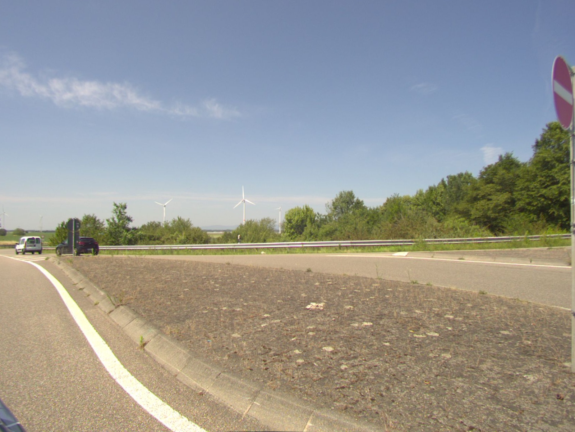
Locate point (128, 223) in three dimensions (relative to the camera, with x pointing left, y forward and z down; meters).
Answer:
(17.89, 39.31, 0.85)

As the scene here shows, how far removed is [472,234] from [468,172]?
56756mm

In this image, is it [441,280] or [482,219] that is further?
[482,219]

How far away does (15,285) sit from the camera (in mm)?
9023

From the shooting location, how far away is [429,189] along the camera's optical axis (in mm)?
81619

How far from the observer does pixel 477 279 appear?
8.80 m

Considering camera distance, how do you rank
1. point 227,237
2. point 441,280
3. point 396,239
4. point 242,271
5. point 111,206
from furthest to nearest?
1. point 227,237
2. point 111,206
3. point 396,239
4. point 242,271
5. point 441,280

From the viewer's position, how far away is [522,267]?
10914 mm

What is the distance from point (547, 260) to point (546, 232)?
1948cm

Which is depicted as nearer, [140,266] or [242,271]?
[242,271]

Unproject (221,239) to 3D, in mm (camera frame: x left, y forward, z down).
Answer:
(10708, 56876, 3666)

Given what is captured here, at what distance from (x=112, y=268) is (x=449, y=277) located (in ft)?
33.0

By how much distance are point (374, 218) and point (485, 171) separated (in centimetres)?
3768

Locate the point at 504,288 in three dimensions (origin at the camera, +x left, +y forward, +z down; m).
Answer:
(-4.48, 7.71, 1.46)

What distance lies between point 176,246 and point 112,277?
22712mm

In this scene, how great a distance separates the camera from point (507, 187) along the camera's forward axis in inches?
1317

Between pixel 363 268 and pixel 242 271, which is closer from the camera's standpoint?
pixel 242 271

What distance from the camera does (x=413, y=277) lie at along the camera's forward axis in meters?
9.28

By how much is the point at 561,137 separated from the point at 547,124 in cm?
395

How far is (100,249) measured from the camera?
26.2m

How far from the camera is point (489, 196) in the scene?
3526 cm

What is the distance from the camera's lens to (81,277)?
945 centimetres

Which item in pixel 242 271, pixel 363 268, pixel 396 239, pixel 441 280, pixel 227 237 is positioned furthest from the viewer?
pixel 227 237
